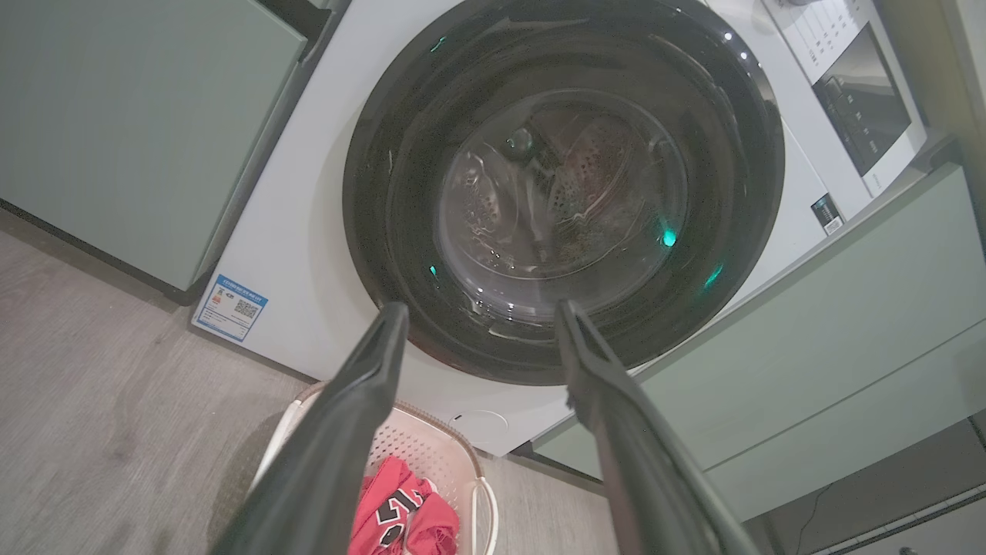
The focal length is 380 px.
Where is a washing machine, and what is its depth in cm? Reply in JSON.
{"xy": [604, 153], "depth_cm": 43.7}
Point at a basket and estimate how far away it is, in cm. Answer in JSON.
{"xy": [412, 438], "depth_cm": 58.7}
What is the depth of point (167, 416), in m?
0.486
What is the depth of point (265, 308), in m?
0.542
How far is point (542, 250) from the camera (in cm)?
52.3
